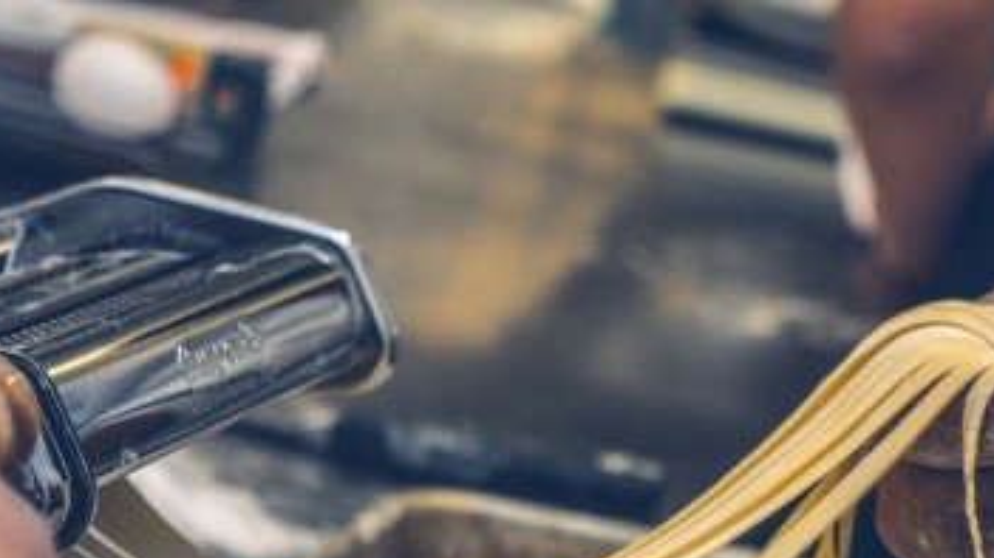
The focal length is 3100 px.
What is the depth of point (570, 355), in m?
1.179
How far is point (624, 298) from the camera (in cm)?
125.9
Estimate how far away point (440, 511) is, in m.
0.877
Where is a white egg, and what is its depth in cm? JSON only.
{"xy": [114, 86], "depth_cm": 122.5}
